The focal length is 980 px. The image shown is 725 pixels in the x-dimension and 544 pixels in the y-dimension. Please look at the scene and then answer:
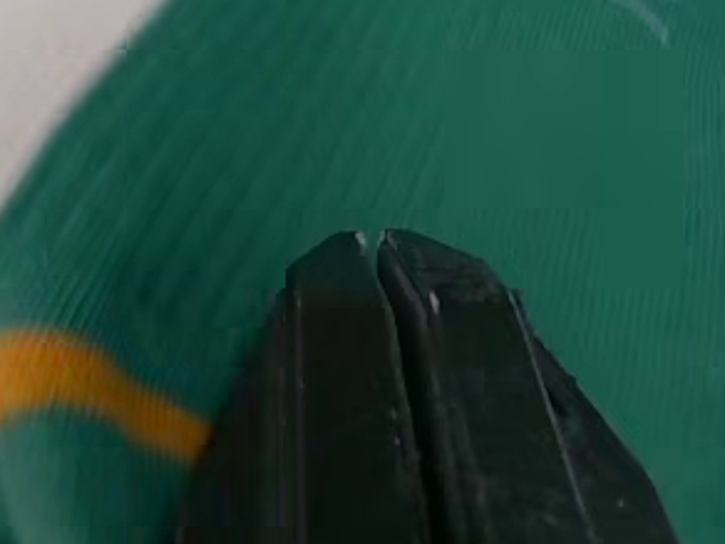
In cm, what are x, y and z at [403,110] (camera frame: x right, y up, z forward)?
(0.5, 2.0, 12.1)

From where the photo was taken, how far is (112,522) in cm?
7.9

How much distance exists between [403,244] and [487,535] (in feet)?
0.11

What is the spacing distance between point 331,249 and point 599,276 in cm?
4.4

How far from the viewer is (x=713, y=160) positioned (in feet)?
0.43

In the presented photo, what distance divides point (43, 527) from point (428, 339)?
0.04m

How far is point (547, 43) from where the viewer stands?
0.439 ft

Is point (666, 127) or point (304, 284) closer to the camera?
point (304, 284)

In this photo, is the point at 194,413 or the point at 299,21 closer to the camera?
the point at 194,413

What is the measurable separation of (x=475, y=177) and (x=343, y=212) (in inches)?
0.78

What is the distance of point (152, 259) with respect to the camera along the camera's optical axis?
0.306 ft

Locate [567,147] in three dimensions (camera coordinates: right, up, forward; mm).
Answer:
(25, 16, 126)

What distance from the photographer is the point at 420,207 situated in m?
0.12

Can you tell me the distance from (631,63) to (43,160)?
0.08 m

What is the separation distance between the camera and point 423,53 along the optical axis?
0.13m

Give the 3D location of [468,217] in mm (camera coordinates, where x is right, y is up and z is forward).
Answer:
(12, 7, 117)

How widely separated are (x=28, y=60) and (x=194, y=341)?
0.170ft

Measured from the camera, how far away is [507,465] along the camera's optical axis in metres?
0.06

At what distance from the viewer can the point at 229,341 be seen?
0.09 meters

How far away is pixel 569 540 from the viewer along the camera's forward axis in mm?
61
